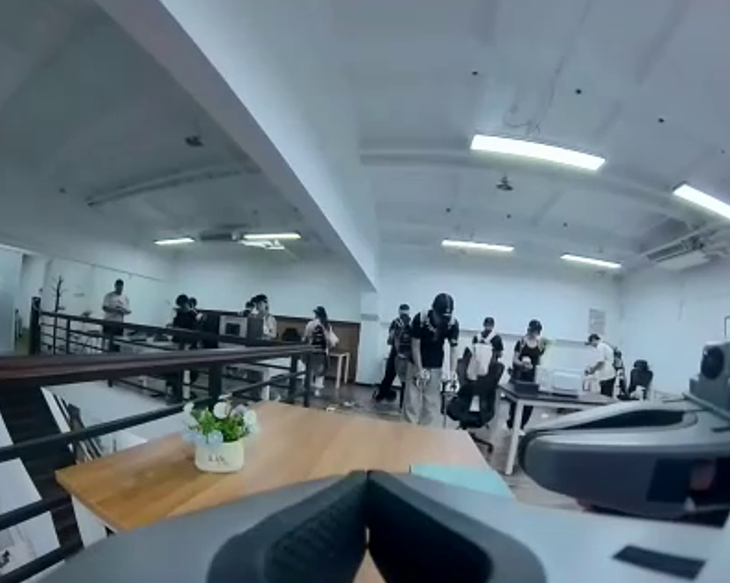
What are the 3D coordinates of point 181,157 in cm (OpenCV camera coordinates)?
(-250.2, -193.1, 335.3)

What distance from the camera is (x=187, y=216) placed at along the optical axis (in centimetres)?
506.6

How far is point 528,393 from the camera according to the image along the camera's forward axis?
7.193 ft

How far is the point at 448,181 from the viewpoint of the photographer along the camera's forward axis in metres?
3.70

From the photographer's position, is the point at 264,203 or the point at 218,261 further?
the point at 218,261

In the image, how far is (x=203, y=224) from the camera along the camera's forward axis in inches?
207.55

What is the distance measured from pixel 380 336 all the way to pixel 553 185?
3.73 metres

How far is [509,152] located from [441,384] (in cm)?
225.6

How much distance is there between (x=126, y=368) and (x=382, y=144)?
10.907 ft

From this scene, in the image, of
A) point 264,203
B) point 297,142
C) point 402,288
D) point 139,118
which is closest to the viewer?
point 297,142

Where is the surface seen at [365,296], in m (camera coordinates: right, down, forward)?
(0.018, 0.085, 5.358)

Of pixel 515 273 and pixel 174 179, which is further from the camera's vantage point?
pixel 515 273

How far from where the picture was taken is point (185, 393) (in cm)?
293.3

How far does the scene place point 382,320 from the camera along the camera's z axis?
5.26 meters

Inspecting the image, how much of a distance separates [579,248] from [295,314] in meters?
5.71

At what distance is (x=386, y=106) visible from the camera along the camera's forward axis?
8.572 feet

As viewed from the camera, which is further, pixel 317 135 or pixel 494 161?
pixel 494 161

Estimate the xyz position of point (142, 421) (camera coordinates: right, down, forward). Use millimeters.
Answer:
(-783, 429, 748)

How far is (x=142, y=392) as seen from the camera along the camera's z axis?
2.86m

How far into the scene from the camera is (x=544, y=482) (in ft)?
0.31

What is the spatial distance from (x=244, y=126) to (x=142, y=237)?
5606 mm

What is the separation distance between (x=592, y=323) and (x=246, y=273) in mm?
7229

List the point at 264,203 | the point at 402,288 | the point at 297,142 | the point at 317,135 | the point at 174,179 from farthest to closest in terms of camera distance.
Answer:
the point at 402,288
the point at 264,203
the point at 174,179
the point at 317,135
the point at 297,142
